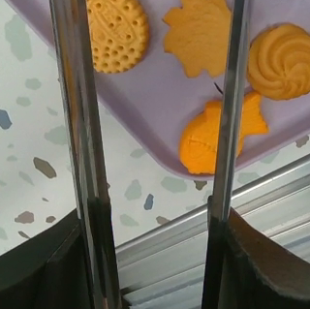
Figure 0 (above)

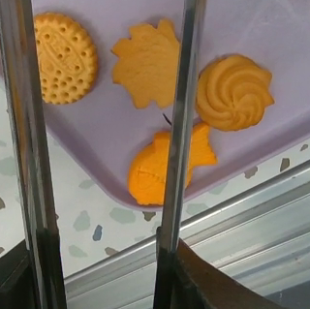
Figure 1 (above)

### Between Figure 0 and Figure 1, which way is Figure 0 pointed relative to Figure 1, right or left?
left

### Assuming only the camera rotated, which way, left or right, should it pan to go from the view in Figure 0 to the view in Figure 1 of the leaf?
right

